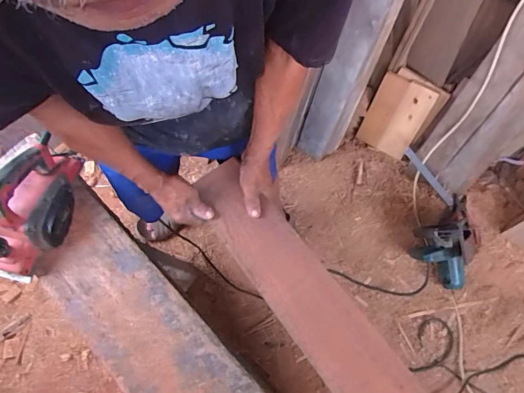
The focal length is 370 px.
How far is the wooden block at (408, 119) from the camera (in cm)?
140.6
